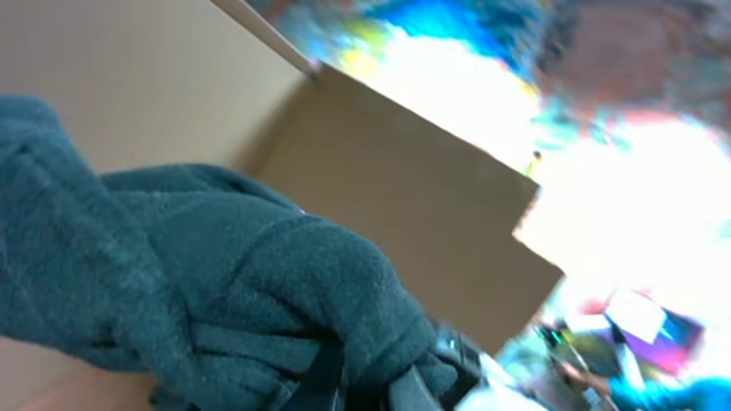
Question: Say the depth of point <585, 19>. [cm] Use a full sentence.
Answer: Along the camera's viewing axis, point <585, 19> is 208.0 centimetres out.

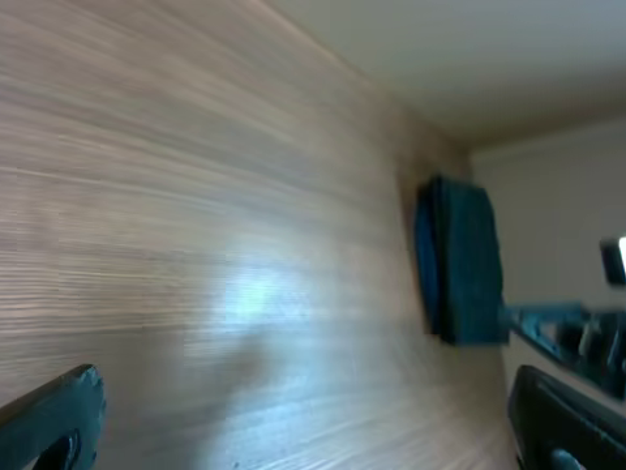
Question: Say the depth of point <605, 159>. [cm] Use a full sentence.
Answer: Along the camera's viewing axis, point <605, 159> is 88.1 centimetres out.

